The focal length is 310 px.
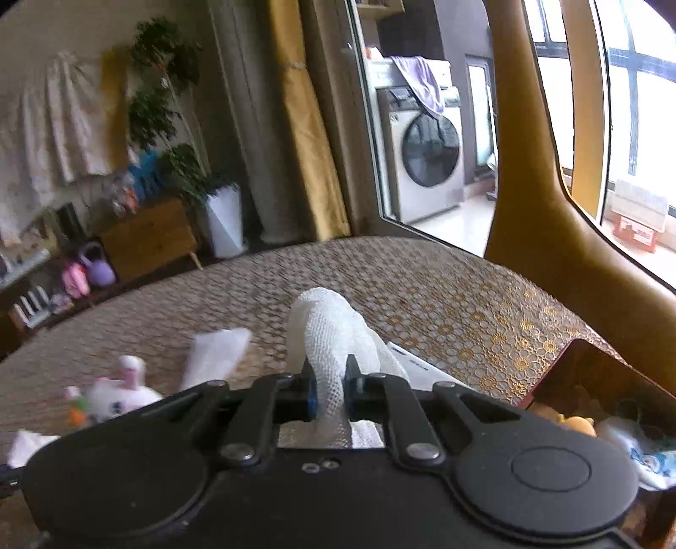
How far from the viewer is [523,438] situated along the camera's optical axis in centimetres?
5.4

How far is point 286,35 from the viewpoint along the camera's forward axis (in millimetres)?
1117

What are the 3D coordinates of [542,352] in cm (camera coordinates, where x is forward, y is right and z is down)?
(29.4, 23.7, 7.3)

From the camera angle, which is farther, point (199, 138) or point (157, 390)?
point (199, 138)

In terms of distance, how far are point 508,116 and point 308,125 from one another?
1.062 m

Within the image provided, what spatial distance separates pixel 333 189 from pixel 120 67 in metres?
1.467

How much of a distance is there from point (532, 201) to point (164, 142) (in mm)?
1753

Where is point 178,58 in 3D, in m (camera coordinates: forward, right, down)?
(1.184, -0.816, -1.217)

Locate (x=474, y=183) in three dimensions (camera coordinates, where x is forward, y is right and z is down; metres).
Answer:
(2.051, 1.040, -0.770)

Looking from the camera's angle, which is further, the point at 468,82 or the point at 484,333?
the point at 468,82

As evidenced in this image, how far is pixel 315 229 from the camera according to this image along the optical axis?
164.3 cm

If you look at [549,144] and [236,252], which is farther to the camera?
[236,252]

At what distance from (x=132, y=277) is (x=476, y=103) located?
2.506m

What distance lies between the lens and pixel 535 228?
0.582m

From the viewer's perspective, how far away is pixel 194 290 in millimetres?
546

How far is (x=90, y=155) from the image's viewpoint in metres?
1.232

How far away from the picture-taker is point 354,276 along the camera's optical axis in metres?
0.493

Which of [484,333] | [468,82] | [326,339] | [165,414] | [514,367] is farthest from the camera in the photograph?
[468,82]

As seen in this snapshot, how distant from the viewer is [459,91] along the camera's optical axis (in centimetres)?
167.4

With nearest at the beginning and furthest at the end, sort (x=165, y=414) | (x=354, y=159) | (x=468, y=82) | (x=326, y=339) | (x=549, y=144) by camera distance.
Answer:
(x=165, y=414), (x=326, y=339), (x=549, y=144), (x=354, y=159), (x=468, y=82)

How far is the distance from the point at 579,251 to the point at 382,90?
4.329ft

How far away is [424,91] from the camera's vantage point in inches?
56.89

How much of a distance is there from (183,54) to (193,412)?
183.0 centimetres
